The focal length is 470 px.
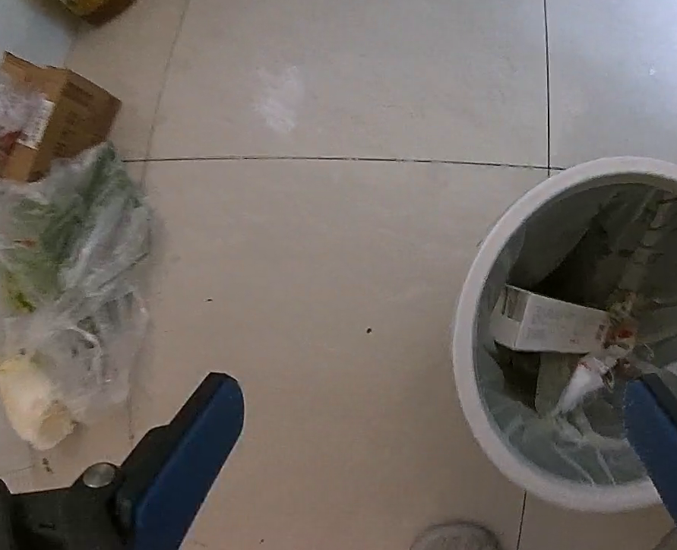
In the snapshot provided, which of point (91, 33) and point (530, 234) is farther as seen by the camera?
point (91, 33)

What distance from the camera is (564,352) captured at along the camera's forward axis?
1.245 feet

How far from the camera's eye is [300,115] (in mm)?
604

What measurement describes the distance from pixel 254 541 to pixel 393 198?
52.9cm

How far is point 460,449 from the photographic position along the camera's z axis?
532 mm

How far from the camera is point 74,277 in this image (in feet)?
1.861

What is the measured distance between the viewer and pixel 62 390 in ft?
1.960

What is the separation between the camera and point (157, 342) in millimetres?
651

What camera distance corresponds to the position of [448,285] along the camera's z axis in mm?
543

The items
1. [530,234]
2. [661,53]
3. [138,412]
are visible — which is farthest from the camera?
[138,412]

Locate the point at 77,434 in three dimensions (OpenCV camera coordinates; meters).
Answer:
(-0.473, 0.283, 0.696)

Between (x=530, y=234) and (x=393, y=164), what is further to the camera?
(x=393, y=164)

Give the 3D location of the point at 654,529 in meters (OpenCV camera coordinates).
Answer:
(0.407, 0.367, 0.457)

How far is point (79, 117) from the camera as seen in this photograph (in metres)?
0.621

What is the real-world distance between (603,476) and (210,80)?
69.7 cm

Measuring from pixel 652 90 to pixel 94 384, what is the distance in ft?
2.833

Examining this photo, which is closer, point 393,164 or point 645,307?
point 645,307

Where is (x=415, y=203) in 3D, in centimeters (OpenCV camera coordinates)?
(9.3, -8.8, 55.8)

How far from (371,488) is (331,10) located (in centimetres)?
66.5

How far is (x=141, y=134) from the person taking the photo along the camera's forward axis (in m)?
0.678

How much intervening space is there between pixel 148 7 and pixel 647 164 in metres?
0.831

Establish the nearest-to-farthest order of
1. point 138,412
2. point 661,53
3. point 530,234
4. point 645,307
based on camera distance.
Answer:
1. point 530,234
2. point 645,307
3. point 661,53
4. point 138,412

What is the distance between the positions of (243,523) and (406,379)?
13.22 inches
